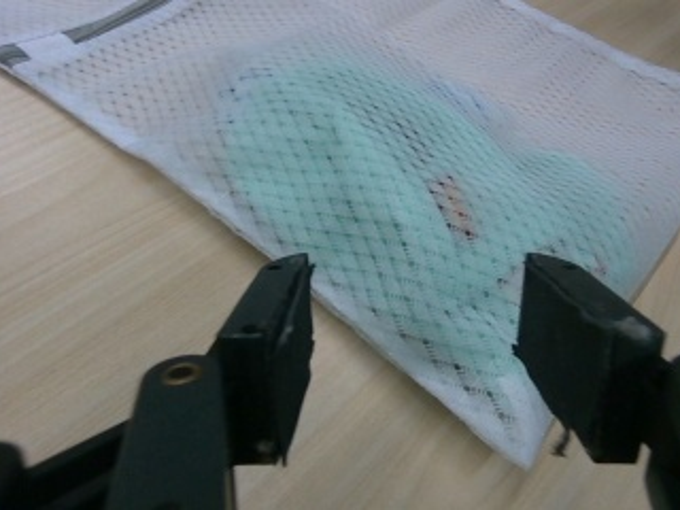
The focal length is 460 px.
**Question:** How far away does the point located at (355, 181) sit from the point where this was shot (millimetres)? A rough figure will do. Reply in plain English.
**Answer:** 181 mm, roughly.

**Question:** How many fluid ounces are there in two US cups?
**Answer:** Two US cups equal 16 US fluid ounces.

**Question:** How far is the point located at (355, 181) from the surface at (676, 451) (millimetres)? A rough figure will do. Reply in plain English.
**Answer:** Close to 139 mm.

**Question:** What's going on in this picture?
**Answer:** A robot's or hand-held tool's dark gripper jaws are open around the corner of a see-through mesh pouch holding something soft and pale green on a wood-grain surface.

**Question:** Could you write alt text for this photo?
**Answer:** A white mesh bag with mint-green fabric inside lies on a light wood surface between two black gripper fingers.

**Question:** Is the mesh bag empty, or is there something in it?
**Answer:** It has something in it, mostly soft and pale green.

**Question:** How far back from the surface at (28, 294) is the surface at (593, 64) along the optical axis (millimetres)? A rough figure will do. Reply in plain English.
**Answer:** 122 mm, approximately.

